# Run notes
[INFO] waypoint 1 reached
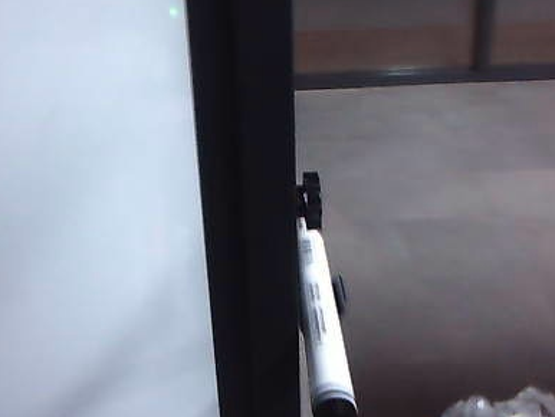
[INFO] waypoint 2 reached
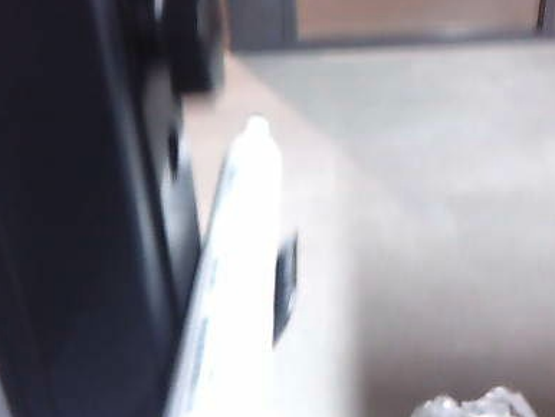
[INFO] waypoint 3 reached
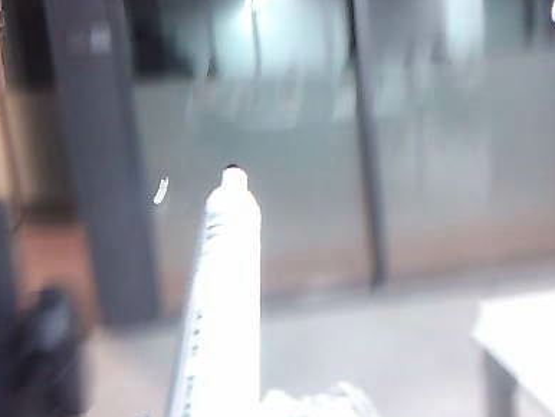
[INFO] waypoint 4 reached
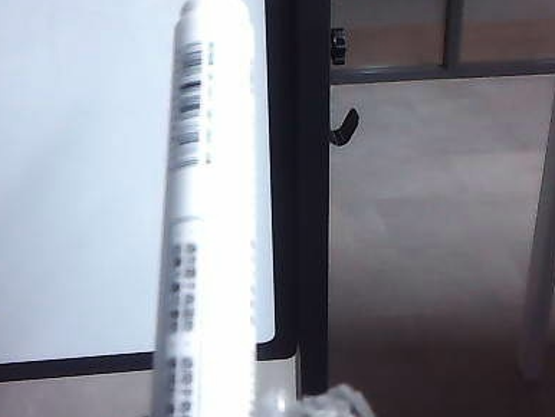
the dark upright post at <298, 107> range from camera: 39.6 cm
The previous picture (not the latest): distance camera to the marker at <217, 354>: 10.5 cm
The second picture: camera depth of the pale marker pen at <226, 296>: 11.1 cm
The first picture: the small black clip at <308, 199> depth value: 25.7 cm
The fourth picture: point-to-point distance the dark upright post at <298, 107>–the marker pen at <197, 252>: 30.7 cm
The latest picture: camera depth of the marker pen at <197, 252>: 9.8 cm
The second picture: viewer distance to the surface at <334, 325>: 139.3 cm
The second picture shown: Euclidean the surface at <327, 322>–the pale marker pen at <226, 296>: 131.2 cm
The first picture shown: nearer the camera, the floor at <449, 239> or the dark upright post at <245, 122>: the dark upright post
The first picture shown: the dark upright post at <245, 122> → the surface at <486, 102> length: 276.6 cm
